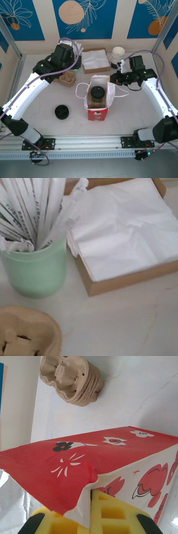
The spot at pixel (139, 198) has a depth from the camera of 54.8 centimeters.
The spot at pixel (110, 204) lies at roughly 52.8 centimeters from the camera.
Measured in 3D, the distance from the spot at pixel (8, 255) to the spot at pixel (132, 209) is 27.2 centimeters.
When the spot at pixel (125, 241) and the spot at pixel (12, 238) are compared by distance to the camera, the closer is the spot at pixel (12, 238).
